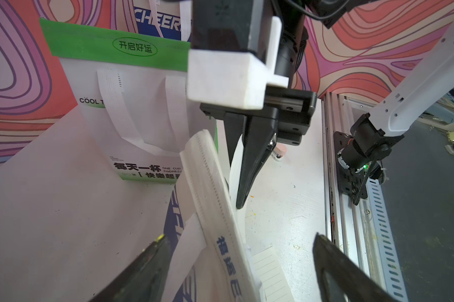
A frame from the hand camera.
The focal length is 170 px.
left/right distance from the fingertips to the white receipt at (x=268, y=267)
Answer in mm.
53 millimeters to the right
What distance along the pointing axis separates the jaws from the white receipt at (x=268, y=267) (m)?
0.127 meters
